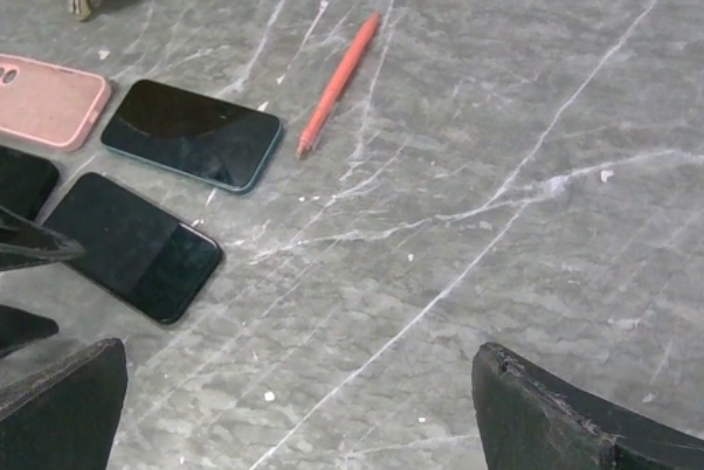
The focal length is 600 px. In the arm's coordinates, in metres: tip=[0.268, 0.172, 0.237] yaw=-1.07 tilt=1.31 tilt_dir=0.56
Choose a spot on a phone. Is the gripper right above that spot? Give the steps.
Phone: pixel (196, 134)
Spot straight below the gripper: (399, 468)
Gap right in the picture ≈ -0.144 m
Gap up in the picture ≈ 0.257 m
Picture right, in the arm's axes = (cos(yaw), sin(yaw)) = (cos(-1.07), sin(-1.07)) = (0.480, -0.877)
Picture up, in the arm's axes = (-sin(yaw), cos(yaw)) = (0.877, 0.480)
Move = gap right × picture right + gap up × picture up = -0.144 × (0.480, -0.877) + 0.257 × (0.877, 0.480) = (0.156, 0.250) m
New position = tip + move = (0.268, 0.172) + (0.156, 0.250) = (0.424, 0.422) m
Distance to move = √(0.156² + 0.250²) = 0.295 m
Lined up (within 0.02 m)? 0.295 ≥ 0.02, so no
